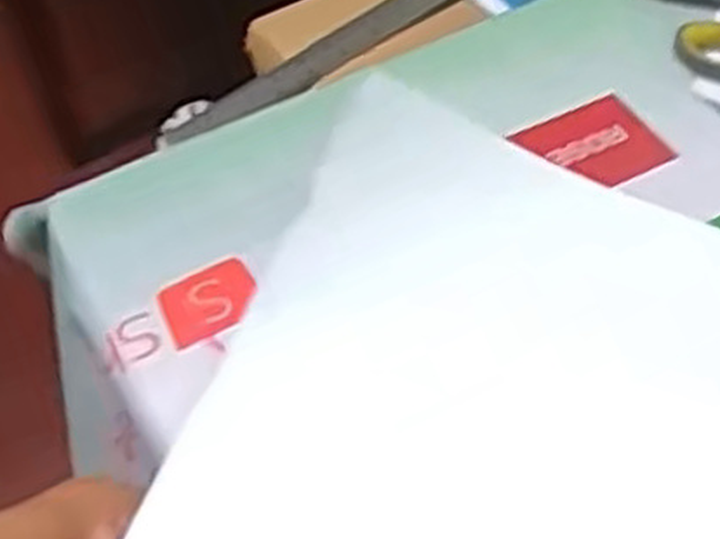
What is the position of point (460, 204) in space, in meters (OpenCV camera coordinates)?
(0.030, -0.019, 0.334)

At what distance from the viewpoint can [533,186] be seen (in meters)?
0.337

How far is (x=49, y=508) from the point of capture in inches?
11.78

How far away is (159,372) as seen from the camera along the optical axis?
15.27 inches

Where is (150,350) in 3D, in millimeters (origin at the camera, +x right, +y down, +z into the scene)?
(-67, 26, 390)

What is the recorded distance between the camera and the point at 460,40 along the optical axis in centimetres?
48.4

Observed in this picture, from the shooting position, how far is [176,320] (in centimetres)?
39.7

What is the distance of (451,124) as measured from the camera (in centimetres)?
34.1

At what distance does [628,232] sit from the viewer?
33.5 centimetres

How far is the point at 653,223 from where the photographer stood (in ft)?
1.101

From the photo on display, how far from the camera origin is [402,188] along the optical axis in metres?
0.332
